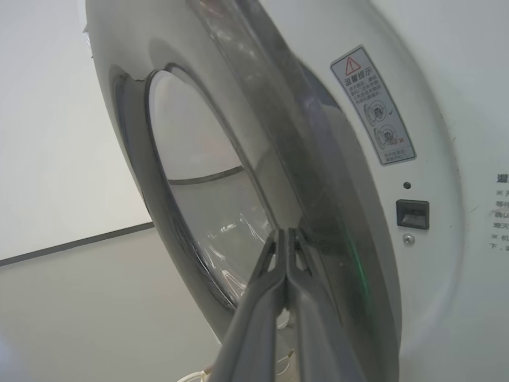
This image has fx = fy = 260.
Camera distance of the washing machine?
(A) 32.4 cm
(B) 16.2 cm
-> (B)
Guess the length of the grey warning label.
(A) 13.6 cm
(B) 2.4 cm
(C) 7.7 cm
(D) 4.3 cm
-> (C)
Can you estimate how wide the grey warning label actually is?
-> 2.2 cm
